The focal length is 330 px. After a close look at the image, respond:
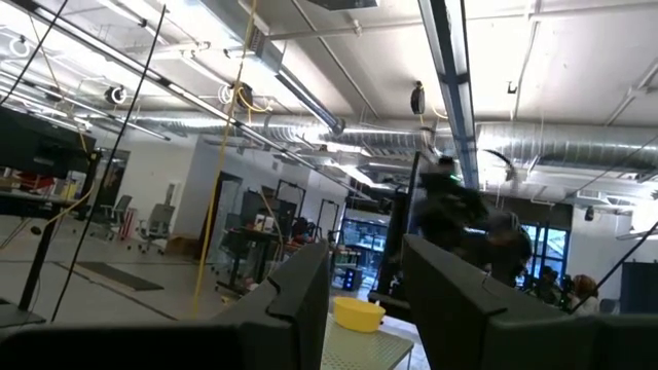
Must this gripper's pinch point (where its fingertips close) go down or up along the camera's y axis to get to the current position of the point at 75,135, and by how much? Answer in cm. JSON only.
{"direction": "up", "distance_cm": 40.5}

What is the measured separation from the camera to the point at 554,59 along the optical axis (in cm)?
274.0

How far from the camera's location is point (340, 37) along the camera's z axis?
3.093 meters

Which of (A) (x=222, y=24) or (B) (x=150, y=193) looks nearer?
(A) (x=222, y=24)

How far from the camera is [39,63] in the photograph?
171.49 inches

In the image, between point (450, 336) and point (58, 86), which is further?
point (58, 86)

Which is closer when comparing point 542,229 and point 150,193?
point 542,229

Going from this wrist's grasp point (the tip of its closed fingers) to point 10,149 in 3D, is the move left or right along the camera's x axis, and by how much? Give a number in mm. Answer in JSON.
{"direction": "left", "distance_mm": 2042}

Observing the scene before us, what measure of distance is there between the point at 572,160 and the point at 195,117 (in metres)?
5.011

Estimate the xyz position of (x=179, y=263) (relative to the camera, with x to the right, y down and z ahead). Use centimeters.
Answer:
(-246.2, 121.7, 536.1)

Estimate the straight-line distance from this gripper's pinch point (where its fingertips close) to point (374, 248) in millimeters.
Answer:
5037

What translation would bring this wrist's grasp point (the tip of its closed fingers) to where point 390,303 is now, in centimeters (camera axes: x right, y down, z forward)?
(18.7, 37.0, 101.0)

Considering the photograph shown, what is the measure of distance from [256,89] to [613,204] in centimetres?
503.3

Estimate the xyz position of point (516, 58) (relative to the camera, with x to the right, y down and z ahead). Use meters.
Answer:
(1.578, -1.112, 2.815)

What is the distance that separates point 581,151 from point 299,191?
3.637 meters

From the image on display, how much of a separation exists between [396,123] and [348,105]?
65.5 cm

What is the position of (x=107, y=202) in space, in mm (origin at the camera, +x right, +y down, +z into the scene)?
(-3596, 234, 5294)

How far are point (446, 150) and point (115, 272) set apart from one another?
4414 millimetres

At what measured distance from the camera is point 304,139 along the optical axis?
187.40 inches

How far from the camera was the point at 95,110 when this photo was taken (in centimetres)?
480.7

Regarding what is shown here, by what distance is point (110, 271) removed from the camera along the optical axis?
4202 mm

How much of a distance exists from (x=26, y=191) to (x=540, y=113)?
14.677 feet

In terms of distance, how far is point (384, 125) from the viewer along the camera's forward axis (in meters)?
4.253

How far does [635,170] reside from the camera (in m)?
3.366

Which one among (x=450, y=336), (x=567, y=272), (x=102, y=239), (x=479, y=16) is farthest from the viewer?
(x=102, y=239)

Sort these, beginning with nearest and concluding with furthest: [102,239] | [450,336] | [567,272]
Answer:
[450,336] → [567,272] → [102,239]

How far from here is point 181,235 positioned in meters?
5.380
